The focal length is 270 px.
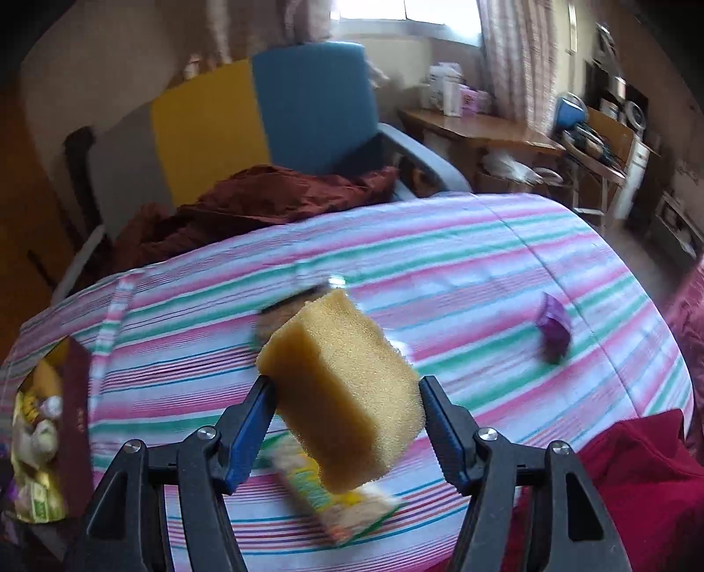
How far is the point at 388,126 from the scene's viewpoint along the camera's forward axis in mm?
804

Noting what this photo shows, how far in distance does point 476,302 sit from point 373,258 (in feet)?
0.459

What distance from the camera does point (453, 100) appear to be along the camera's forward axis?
0.769m

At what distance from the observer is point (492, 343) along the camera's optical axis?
0.803ft

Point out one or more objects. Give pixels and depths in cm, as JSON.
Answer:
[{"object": "striped tablecloth", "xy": [440, 273], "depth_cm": 31.2}]

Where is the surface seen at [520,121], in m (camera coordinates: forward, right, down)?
(0.838, 0.819, -0.872)

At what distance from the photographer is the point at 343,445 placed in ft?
0.312

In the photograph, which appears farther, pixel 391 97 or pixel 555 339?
pixel 391 97

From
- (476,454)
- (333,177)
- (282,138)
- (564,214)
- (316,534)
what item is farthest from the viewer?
(282,138)

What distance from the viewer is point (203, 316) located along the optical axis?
0.308m

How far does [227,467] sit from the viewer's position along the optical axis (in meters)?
0.063

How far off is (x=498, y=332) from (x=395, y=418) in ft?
0.688

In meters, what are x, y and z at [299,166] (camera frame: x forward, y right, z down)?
(0.792, -0.151, -0.463)

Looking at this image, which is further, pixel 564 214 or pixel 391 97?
pixel 391 97

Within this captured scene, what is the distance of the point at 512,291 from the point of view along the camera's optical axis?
283 millimetres

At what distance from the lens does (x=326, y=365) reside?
96mm

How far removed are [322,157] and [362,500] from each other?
894 mm

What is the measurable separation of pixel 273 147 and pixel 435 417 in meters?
0.891
